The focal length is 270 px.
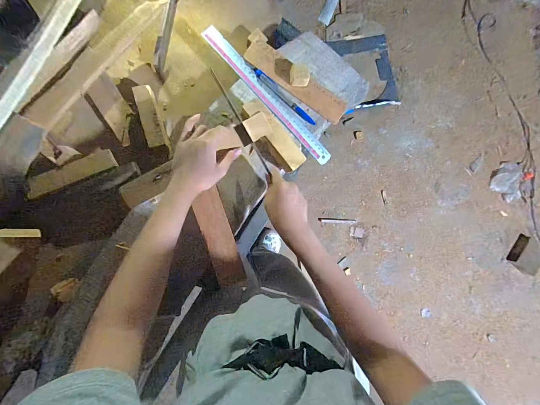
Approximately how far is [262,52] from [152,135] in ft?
0.832

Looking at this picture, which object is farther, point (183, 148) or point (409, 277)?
point (409, 277)

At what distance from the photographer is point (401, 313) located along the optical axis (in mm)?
1370

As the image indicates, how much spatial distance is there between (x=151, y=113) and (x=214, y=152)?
172mm

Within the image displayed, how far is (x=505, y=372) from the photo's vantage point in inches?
59.95

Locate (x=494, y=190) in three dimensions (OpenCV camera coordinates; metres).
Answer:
(1.220, -0.067, 1.465)

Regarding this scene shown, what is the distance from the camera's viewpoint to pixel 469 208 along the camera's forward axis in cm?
144.3

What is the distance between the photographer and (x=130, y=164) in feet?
1.632

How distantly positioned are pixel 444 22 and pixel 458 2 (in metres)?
0.115

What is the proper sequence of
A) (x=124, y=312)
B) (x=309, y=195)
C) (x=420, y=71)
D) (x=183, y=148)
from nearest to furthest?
(x=124, y=312) → (x=183, y=148) → (x=309, y=195) → (x=420, y=71)

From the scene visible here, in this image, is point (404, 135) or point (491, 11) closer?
point (404, 135)

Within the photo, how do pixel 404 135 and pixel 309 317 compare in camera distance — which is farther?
pixel 404 135

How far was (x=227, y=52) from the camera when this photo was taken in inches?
19.38

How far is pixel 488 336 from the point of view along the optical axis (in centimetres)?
147.7

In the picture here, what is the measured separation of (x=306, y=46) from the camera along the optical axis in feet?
1.703

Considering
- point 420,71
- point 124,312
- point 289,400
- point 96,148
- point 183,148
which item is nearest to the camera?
point 289,400

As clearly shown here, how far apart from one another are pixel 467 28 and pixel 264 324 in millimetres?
1837

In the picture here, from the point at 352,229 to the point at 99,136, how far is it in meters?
1.117

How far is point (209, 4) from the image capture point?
0.540m

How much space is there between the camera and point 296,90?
509 mm

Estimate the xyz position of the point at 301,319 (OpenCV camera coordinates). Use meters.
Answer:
(0.046, 0.172, 0.397)

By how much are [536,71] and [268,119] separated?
6.217 ft

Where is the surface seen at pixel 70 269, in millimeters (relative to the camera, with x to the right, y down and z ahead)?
(-367, 123, 495)
